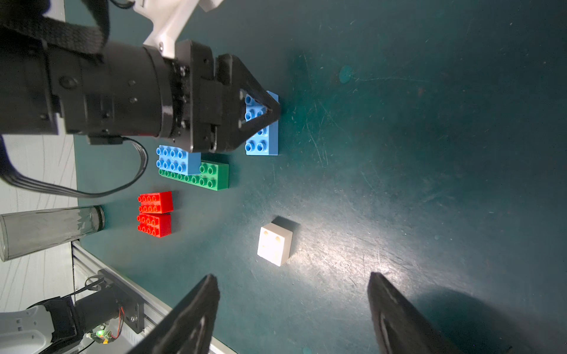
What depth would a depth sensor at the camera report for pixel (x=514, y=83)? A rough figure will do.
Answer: 142 mm
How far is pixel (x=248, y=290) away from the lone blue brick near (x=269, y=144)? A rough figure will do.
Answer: 185 mm
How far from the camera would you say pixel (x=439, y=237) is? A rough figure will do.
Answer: 165 mm
